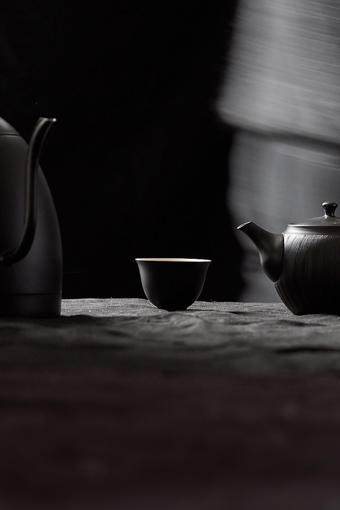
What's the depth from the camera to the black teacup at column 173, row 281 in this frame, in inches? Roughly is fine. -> Roughly 30 inches from the viewpoint.
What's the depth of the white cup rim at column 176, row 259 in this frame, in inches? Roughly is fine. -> Roughly 32 inches from the viewpoint.
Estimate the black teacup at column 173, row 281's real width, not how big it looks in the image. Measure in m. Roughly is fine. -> Just about 0.06 meters.
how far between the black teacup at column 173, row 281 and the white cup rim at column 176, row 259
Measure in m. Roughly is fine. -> Best guess: 0.05 meters.
